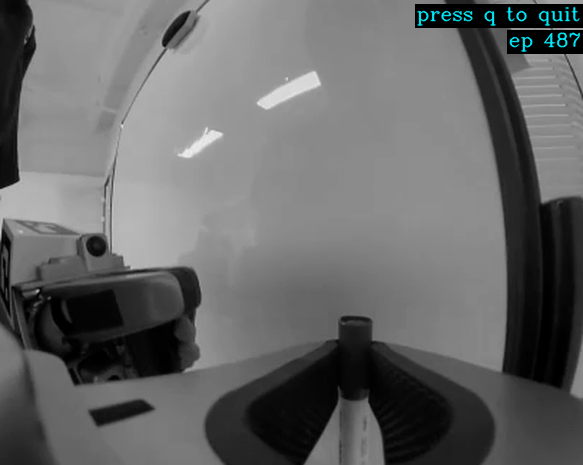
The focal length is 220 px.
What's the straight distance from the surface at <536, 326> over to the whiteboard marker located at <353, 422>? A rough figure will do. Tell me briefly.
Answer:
They're about 11 centimeters apart.
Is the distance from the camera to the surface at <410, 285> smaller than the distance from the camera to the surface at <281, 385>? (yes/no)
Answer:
no
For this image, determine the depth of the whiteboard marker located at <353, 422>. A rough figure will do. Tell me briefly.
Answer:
The camera is 9 centimeters from the whiteboard marker located at <353, 422>.
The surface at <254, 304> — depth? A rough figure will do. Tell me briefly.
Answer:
Somewhere near 21 centimeters.
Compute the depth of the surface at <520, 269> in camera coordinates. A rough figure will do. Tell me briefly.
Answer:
The camera is 7 centimeters from the surface at <520, 269>.
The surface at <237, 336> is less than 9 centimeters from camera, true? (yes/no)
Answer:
no
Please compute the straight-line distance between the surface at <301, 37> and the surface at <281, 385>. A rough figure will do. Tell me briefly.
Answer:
Just about 27 centimeters.
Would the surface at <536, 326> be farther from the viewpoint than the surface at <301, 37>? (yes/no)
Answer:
no
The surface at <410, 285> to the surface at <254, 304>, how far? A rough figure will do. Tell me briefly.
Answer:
It comes to 15 centimeters.
